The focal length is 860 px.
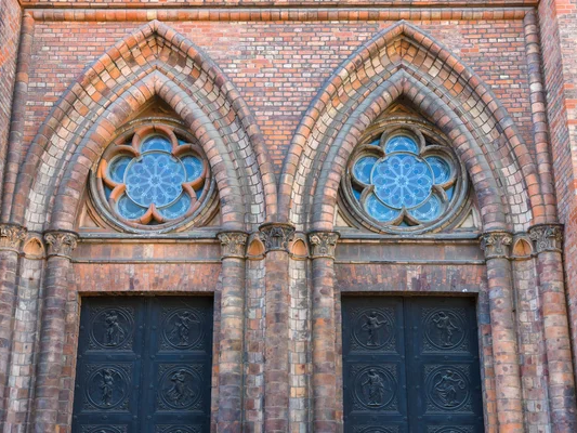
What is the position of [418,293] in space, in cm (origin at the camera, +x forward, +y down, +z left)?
(1059, 95, -160)

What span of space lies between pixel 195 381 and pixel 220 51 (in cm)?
428

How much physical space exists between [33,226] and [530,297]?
6.10m

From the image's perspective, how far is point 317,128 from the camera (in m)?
11.0

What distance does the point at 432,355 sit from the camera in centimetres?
1053

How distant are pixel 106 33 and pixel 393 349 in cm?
556

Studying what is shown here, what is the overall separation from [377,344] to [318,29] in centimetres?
421

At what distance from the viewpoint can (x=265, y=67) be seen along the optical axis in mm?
11225

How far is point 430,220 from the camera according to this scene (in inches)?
435

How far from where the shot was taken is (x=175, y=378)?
10367mm

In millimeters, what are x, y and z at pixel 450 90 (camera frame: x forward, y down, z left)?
(11301, -1657, -2134)

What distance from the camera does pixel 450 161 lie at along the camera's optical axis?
11333mm

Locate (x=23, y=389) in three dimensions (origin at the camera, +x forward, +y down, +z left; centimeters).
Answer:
(986, 198, 305)

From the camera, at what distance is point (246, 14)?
11.4 metres

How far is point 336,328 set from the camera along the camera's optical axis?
10324 millimetres

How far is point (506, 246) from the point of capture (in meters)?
10.5

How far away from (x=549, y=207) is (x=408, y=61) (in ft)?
8.91

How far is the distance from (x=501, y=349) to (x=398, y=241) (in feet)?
5.87
